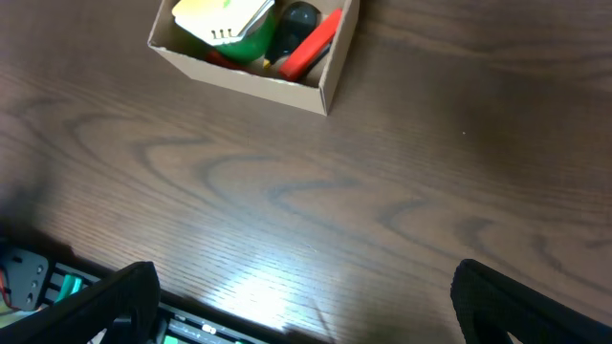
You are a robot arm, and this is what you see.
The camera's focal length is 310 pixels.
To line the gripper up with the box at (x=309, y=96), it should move 4 millimeters to the right and 9 millimeters up.
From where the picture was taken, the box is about 315 millimeters away.
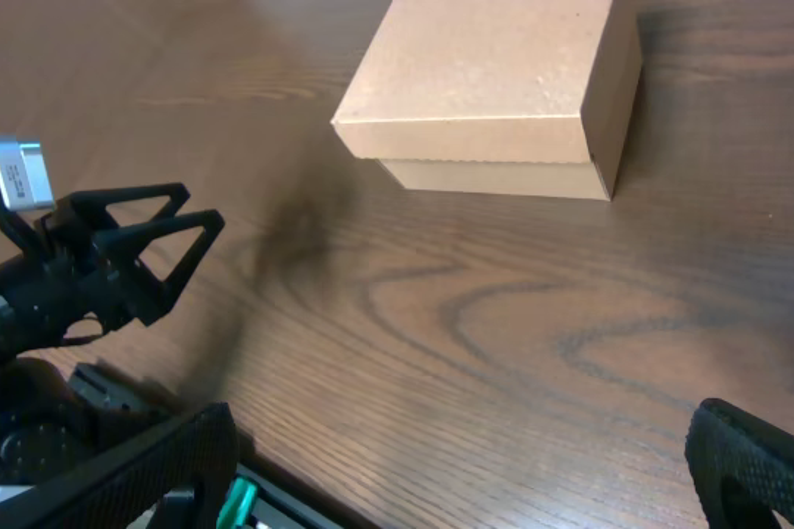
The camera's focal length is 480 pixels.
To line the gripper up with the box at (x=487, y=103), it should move 16 millimeters to the right and 38 millimeters up.
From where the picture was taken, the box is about 301 millimeters away.
